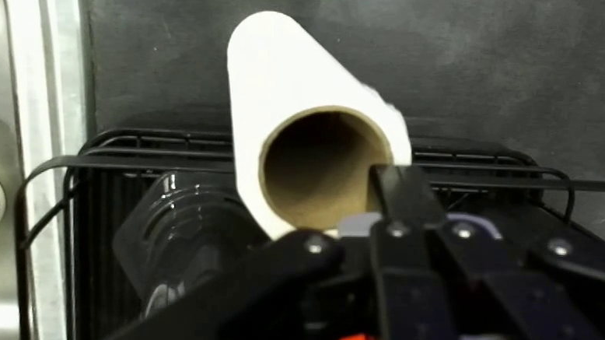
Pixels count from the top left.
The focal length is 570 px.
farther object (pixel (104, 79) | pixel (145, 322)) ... Pixel (104, 79).
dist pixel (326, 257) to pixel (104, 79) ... 283 mm.
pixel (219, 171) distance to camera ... 251 mm.
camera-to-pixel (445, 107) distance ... 391 mm.
